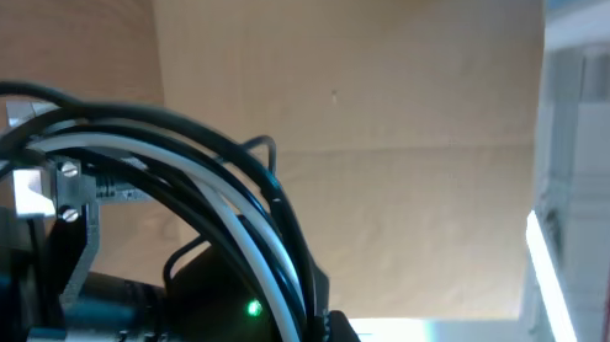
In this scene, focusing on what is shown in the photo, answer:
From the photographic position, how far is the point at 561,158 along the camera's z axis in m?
2.867

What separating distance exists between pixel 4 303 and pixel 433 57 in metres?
0.799

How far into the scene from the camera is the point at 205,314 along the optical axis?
19.5cm

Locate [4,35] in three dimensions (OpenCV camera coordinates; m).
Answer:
(-0.346, -0.156, 0.464)

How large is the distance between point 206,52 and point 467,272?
0.740m

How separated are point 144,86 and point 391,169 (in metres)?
0.525

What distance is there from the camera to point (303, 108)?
2.788ft

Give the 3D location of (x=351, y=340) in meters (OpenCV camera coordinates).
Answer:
(0.009, 0.032, 0.074)

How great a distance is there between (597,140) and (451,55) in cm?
247.2

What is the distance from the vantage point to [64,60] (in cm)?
56.3

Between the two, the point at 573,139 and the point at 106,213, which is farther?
the point at 573,139

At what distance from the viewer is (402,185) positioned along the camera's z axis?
858 millimetres

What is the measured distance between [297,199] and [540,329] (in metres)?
3.071

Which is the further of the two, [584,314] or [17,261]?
[584,314]

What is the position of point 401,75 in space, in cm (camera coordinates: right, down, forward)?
(19.4, -19.2, 81.7)

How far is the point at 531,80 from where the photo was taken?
0.790 m

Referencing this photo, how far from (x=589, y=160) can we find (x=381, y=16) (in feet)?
8.432

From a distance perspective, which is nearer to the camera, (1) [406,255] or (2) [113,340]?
(2) [113,340]

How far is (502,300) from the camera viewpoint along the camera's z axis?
2.896ft

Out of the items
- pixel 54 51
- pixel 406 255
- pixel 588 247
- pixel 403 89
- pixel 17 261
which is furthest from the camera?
pixel 588 247

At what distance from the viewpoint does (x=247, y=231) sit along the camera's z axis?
84 millimetres

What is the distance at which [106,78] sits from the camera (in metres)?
0.661

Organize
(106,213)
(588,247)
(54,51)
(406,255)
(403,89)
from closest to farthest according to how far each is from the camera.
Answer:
(54,51) → (106,213) → (403,89) → (406,255) → (588,247)
